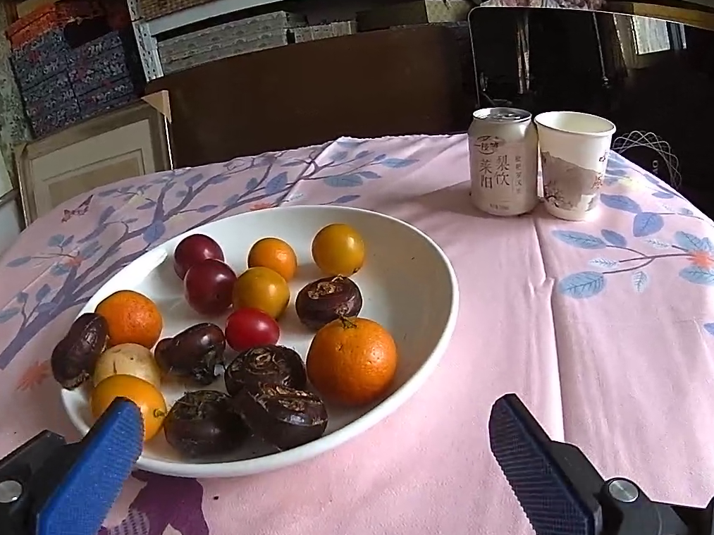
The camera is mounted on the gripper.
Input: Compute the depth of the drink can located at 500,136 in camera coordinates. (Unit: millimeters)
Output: From where the picture was taken, the drink can located at 500,136 is about 325 mm away.
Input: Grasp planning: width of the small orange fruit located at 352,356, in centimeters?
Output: Side to side, the width of the small orange fruit located at 352,356 is about 4.3 cm.
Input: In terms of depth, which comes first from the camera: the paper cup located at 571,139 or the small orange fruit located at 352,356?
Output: The nearer to the camera, of the paper cup located at 571,139 and the small orange fruit located at 352,356, is the small orange fruit.
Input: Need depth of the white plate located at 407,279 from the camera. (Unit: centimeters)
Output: In camera coordinates, the white plate located at 407,279 has a depth of 28.6 cm.
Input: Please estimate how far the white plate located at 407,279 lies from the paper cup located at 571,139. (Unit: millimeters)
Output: From the white plate located at 407,279 to the paper cup located at 571,139 it is 179 mm.
